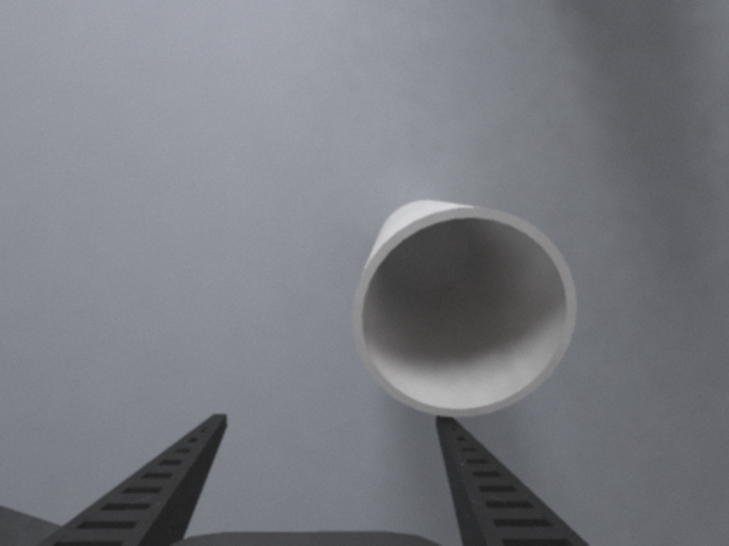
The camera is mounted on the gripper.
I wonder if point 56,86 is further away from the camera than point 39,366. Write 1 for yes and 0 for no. 0
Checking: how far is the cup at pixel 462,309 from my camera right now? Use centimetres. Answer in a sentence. I'd estimate 21.3 centimetres.
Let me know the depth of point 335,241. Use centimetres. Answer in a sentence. It's about 23.9 centimetres away.
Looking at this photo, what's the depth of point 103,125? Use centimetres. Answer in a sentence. I'd estimate 22.3 centimetres.
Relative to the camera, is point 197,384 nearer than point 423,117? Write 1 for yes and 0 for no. 0
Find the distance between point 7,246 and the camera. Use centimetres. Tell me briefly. About 23.9 centimetres.
